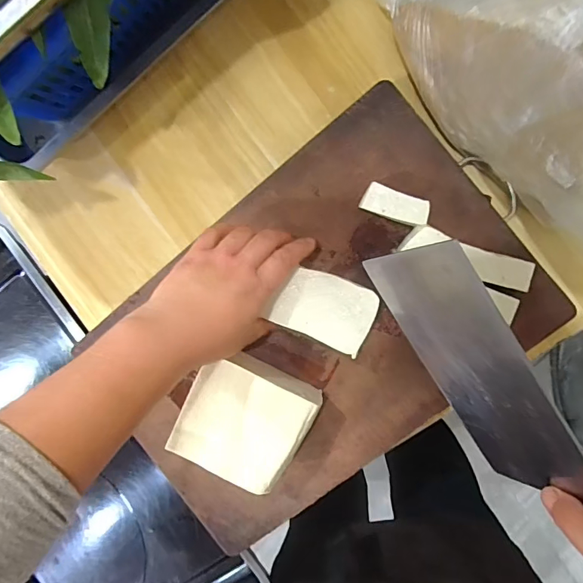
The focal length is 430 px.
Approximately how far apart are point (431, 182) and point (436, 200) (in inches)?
0.71

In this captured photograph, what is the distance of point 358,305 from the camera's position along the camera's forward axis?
39.8 cm

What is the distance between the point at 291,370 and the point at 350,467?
0.122 m

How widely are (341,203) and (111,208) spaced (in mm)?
269

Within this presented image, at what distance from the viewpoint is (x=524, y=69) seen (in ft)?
1.032

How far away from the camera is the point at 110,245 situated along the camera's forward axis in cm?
50.3

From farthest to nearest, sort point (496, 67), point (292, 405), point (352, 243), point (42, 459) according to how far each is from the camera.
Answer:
1. point (352, 243)
2. point (292, 405)
3. point (496, 67)
4. point (42, 459)

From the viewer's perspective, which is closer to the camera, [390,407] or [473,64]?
[473,64]

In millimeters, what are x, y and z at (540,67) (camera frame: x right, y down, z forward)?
(172, -155, 303)

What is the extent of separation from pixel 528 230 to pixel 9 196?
1.917ft

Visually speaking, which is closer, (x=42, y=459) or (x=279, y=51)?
(x=42, y=459)

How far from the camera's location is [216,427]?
410 mm

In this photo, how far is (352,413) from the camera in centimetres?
45.8

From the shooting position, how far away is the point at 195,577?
0.628 metres

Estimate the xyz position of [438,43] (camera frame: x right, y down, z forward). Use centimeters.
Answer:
(12.6, -21.4, 37.6)

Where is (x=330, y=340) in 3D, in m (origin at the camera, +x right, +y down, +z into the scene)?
(0.037, 0.046, 0.407)

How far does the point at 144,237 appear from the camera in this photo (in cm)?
50.2

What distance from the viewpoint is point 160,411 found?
49.9cm

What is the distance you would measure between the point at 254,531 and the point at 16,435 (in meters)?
0.312

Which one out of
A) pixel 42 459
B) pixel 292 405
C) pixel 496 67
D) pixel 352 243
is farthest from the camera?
pixel 352 243

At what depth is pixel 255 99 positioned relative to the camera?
0.468 m

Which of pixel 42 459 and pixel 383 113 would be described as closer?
pixel 42 459

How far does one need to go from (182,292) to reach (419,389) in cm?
26.4
